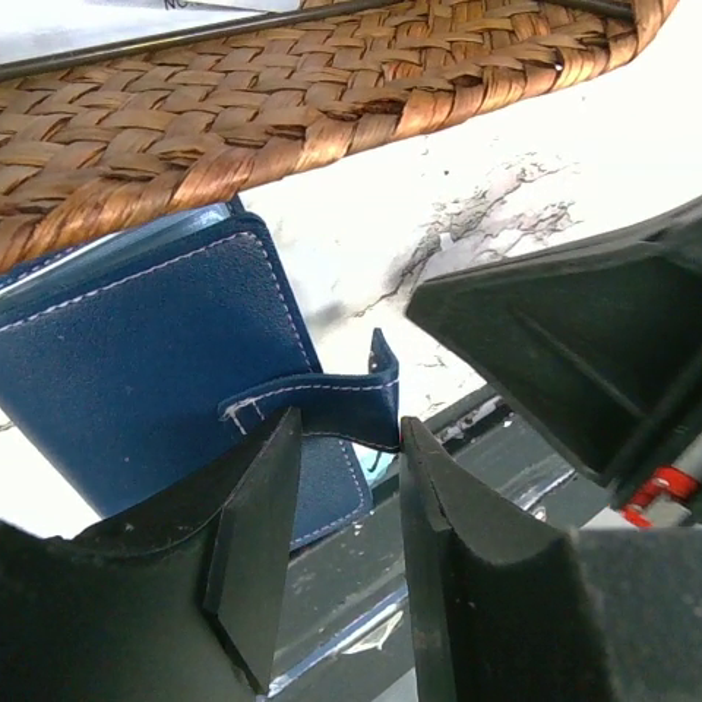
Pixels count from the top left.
Is the card holder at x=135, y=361 within 3.6cm of the gripper's line of approach? Answer yes or no. No.
What lateral offset separates the wicker tray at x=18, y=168 from the gripper's fingertips? Left: 4.6cm.
